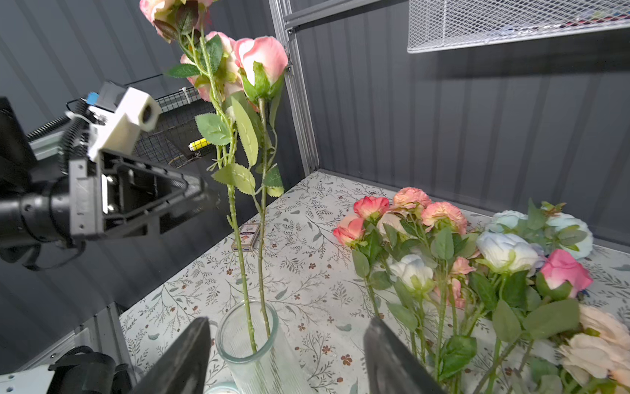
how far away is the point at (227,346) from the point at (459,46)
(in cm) 51
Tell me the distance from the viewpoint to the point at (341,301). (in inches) 19
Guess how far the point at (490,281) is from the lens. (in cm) 42
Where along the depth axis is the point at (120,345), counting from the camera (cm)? 49
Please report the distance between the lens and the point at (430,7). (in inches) 17
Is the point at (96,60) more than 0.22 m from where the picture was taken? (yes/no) Yes
